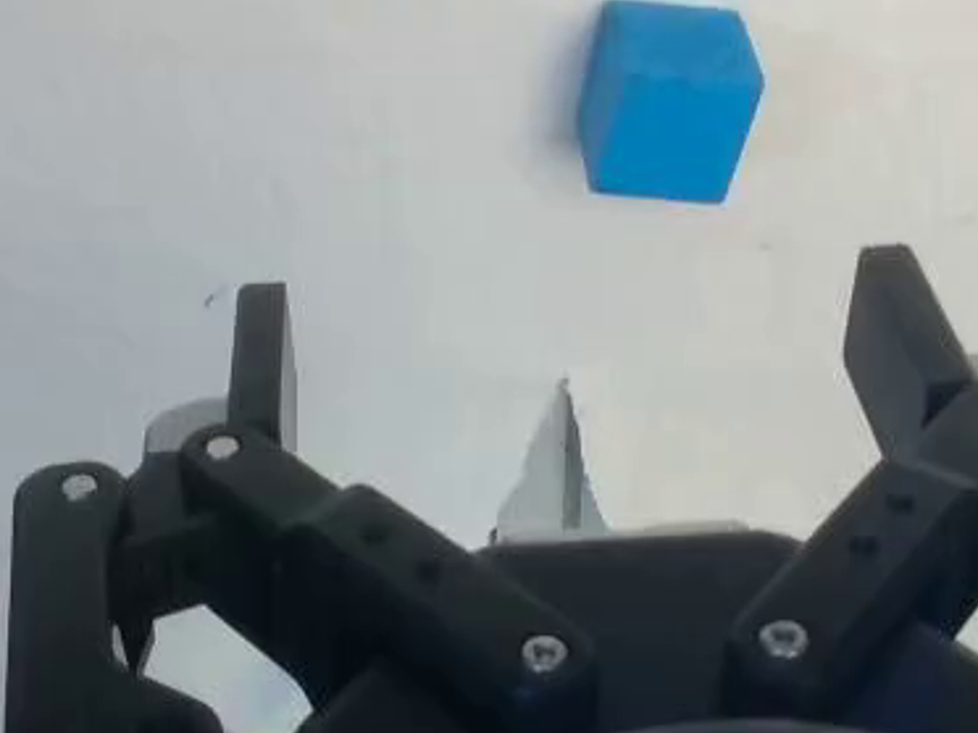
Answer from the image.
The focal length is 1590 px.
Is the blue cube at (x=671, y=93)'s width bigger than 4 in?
No.
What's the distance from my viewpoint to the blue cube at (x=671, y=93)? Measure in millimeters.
Approx. 536 mm.
